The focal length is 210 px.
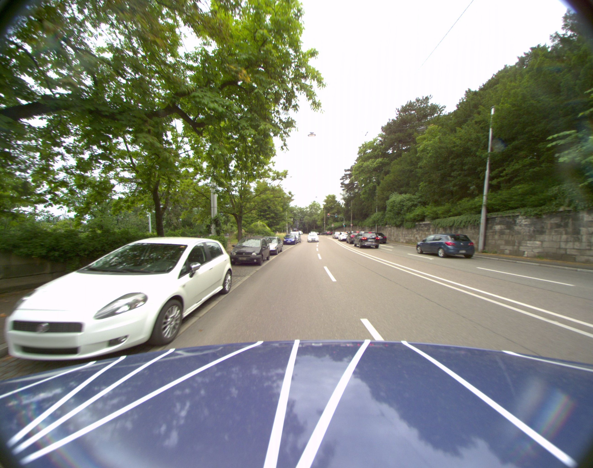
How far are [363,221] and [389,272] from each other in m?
44.6

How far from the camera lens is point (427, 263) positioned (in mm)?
11018

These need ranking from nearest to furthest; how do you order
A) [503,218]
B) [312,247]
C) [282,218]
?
[503,218], [312,247], [282,218]

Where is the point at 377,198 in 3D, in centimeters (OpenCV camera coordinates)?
(1415, -665, 3689)

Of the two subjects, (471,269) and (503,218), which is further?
(503,218)

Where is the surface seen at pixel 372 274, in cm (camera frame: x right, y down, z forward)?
(292, 151, 816)

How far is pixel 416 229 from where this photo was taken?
2305 centimetres

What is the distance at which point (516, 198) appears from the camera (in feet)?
39.6

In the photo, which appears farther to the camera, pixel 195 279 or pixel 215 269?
pixel 215 269

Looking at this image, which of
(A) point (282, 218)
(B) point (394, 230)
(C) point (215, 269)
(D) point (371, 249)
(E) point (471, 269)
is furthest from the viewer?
(A) point (282, 218)

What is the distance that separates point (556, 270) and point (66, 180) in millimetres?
19094

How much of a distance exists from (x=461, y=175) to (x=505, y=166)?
238cm

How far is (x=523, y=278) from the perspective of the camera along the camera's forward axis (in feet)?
23.6

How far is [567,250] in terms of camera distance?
9.36 metres

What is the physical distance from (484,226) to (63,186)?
20808 mm

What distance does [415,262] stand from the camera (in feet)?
37.3

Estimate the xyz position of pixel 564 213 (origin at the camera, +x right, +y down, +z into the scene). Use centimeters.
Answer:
(1222, -104, 953)

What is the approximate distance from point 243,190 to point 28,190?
1226 centimetres

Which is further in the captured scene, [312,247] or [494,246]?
[312,247]

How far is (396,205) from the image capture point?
2670 cm

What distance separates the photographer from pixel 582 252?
8.86 metres

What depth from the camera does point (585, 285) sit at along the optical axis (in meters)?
6.22

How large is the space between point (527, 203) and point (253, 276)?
1458 centimetres
